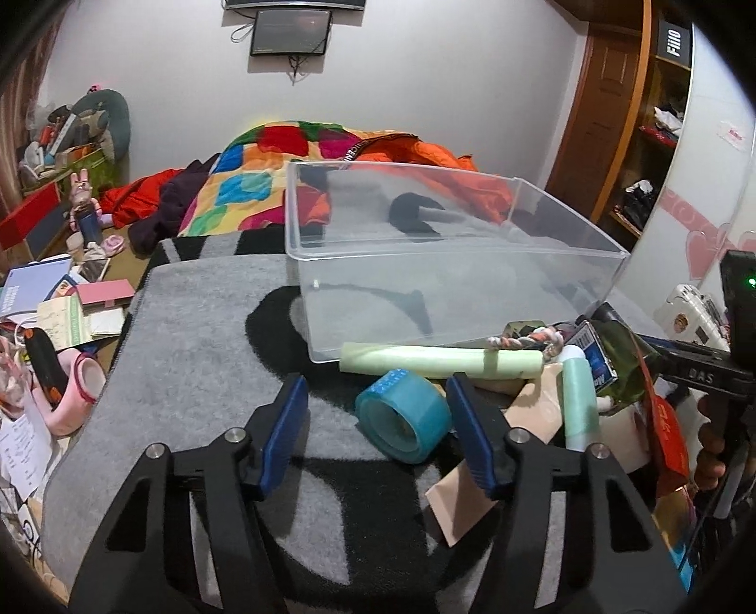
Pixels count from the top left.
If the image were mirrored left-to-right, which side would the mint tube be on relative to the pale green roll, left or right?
left
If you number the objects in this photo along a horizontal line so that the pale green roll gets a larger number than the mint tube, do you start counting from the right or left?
right
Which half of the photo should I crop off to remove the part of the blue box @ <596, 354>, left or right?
right
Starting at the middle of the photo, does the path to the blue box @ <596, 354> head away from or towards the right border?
towards
